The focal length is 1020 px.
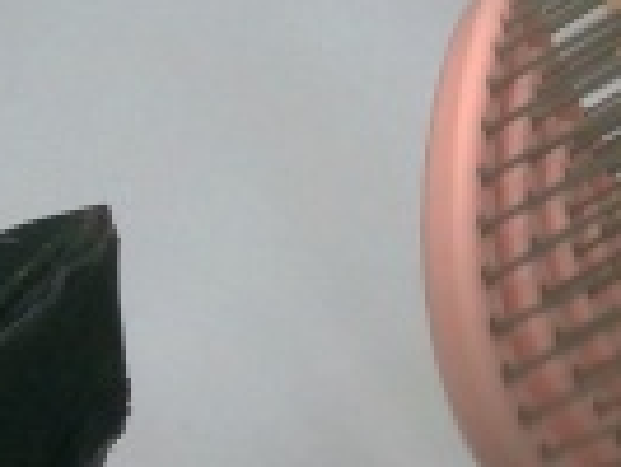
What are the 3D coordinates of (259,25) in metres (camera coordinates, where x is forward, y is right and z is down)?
(0.387, -0.018, -0.079)

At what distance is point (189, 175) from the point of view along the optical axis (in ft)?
1.089

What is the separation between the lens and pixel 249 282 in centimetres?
30.1

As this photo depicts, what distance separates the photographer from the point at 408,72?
1.210 feet

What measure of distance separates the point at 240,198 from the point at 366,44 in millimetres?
92

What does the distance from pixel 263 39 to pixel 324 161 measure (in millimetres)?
70

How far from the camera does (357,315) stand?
29.2 centimetres

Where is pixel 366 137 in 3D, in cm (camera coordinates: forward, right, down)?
(34.5, 2.0, -3.3)

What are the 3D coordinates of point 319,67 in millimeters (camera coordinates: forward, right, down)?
(371, 4, -60)

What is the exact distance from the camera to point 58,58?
1.219 ft

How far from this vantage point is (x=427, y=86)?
364mm

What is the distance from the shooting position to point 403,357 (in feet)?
0.925

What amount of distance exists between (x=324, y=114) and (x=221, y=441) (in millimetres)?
131

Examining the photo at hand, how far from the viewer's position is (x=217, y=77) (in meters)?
0.365

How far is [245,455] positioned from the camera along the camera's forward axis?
26.2 cm
